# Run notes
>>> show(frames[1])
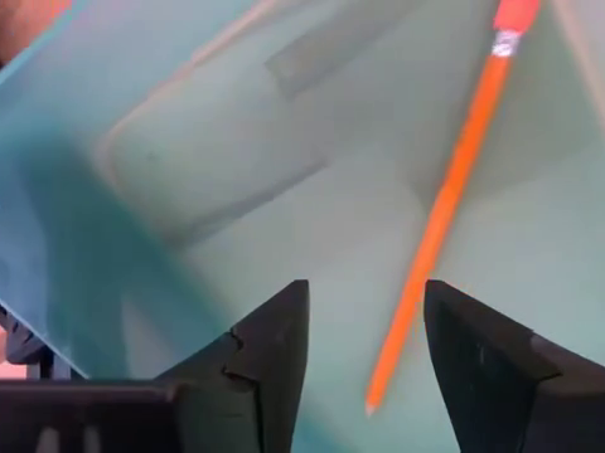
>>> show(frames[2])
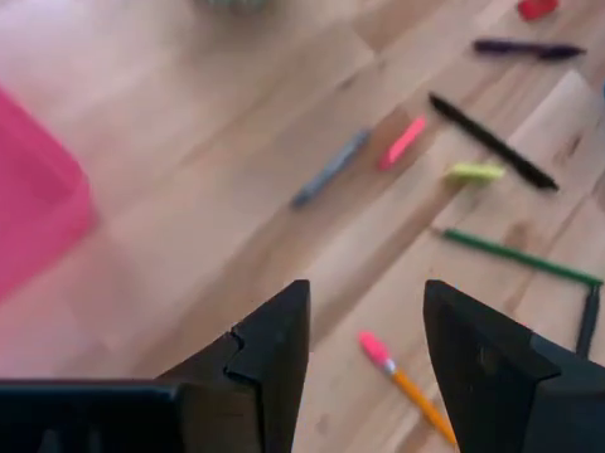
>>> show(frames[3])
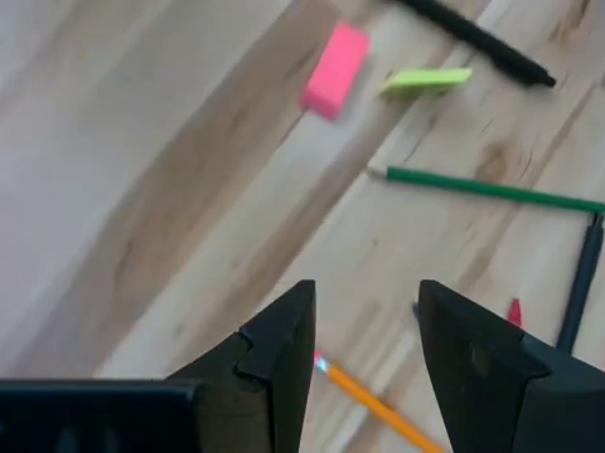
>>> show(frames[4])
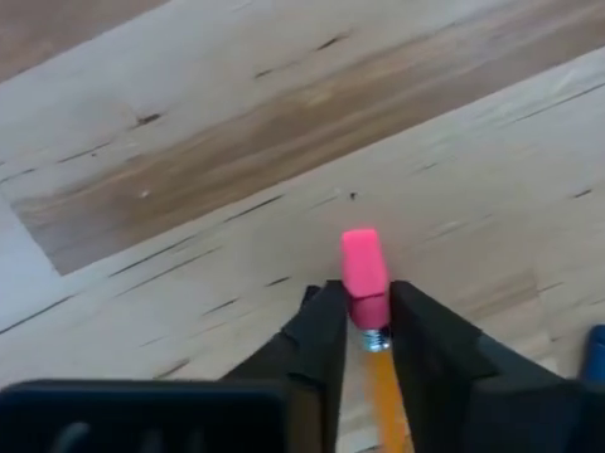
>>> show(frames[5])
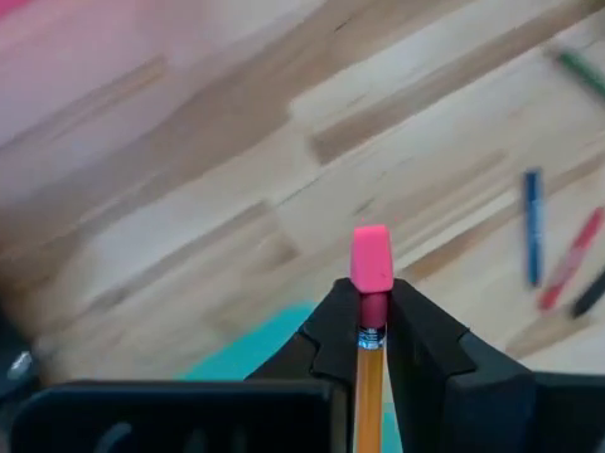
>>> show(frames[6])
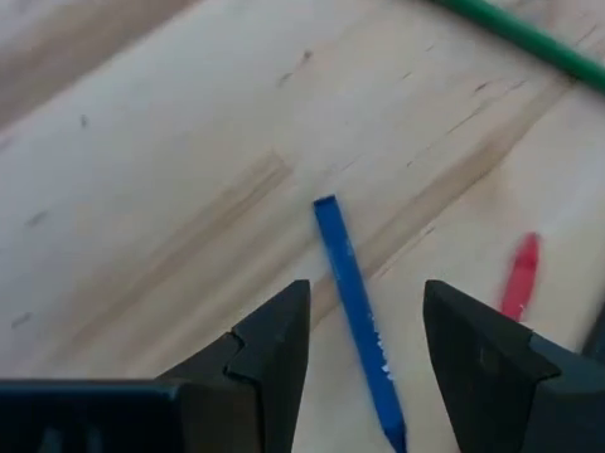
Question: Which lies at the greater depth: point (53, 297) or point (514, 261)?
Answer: Point (514, 261) is further away.

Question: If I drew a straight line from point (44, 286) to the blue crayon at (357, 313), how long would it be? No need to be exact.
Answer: Around 90 mm, point to point.

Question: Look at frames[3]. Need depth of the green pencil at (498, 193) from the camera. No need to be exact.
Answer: Roughly 245 mm from the viewpoint.

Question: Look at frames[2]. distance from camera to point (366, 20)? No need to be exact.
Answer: Somewhere near 354 mm.

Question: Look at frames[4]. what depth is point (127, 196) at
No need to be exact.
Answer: Roughly 97 mm from the viewpoint.

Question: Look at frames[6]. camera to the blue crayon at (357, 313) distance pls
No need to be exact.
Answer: Somewhere near 131 mm.

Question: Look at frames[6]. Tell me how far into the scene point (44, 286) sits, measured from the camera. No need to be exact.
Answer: About 118 mm.

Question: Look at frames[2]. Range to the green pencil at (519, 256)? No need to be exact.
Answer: Depth: 330 mm.

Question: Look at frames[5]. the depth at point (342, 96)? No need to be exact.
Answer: That's 255 mm.

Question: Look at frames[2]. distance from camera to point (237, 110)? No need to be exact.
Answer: It's 309 mm away.

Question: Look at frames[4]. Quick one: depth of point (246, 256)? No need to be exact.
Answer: 100 mm from the camera.

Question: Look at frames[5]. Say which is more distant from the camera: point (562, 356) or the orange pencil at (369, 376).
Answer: point (562, 356)

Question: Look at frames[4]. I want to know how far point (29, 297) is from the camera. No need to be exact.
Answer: 108 mm from the camera.

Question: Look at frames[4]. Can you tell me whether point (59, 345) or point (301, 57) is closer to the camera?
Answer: Point (301, 57).

